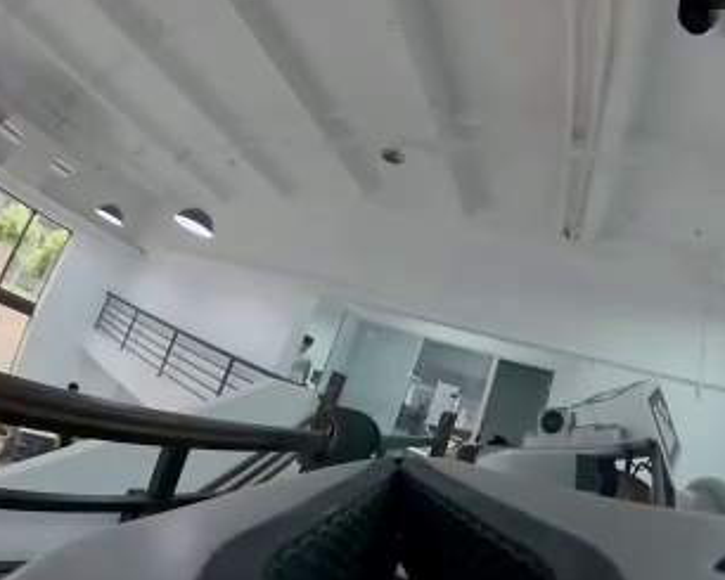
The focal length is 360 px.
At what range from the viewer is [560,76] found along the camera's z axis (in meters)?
2.078

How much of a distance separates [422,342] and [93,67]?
20.215 feet

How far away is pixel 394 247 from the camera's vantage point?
4439mm

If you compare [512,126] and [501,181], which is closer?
[512,126]

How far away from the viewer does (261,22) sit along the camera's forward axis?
106.99 inches

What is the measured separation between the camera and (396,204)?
4698 millimetres

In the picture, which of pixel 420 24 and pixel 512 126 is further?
pixel 512 126

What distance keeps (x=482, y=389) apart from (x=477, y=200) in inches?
104.61

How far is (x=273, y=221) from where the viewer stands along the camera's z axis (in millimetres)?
5507

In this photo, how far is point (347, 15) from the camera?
2.410m

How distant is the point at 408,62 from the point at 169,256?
5744mm

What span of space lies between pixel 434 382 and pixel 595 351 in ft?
8.373

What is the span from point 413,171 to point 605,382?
9.833 feet

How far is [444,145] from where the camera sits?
308.6cm

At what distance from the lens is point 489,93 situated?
253.5 cm

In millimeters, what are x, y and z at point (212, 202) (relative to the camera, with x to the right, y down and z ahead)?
(-2795, -1598, 6278)

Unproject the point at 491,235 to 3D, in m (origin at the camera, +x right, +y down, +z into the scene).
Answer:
(1.500, -0.636, 3.939)

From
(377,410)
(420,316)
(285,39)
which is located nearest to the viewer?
(285,39)

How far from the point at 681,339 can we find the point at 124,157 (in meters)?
8.206

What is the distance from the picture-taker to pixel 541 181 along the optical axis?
314.4cm

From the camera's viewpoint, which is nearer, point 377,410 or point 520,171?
point 520,171

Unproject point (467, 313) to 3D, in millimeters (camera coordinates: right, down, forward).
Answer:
(1125, 260, 3697)

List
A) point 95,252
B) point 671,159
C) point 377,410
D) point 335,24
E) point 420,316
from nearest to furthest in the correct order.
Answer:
point 671,159 < point 335,24 < point 420,316 < point 377,410 < point 95,252
